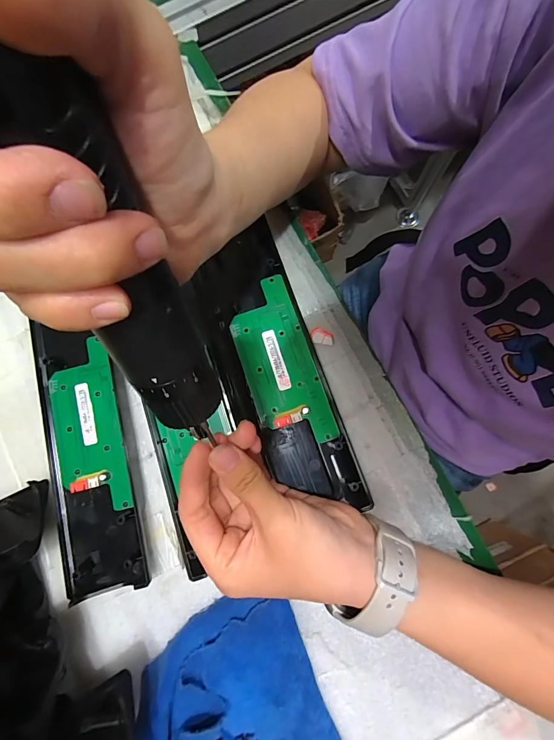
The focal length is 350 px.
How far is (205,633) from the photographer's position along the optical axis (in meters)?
0.249

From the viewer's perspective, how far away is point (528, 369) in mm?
249

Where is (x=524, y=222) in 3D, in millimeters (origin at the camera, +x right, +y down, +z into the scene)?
(146, -87, 204)

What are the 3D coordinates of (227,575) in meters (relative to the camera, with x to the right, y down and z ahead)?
(-0.027, 0.111, 0.187)

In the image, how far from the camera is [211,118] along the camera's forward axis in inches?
12.85

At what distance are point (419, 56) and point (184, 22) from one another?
0.895ft

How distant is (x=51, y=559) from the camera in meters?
0.270

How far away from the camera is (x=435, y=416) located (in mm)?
378

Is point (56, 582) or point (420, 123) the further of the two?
point (56, 582)

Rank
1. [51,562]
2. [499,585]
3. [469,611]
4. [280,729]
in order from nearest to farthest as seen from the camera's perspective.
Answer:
[469,611] < [499,585] < [280,729] < [51,562]

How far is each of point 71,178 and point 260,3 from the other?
43.6 cm

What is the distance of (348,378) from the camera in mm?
287

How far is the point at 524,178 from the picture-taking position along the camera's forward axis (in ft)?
0.667

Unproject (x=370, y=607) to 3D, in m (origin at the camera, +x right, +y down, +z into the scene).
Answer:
(0.049, 0.125, 0.183)

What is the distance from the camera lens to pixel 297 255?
304mm

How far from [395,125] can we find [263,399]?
0.215 metres

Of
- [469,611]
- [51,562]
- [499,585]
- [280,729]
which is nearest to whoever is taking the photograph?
[469,611]

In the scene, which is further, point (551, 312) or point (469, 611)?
point (551, 312)

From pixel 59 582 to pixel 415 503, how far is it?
0.280 metres

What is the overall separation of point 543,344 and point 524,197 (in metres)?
0.096

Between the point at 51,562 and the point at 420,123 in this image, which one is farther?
the point at 51,562

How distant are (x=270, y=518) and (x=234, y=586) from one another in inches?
1.74

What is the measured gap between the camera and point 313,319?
0.295 m
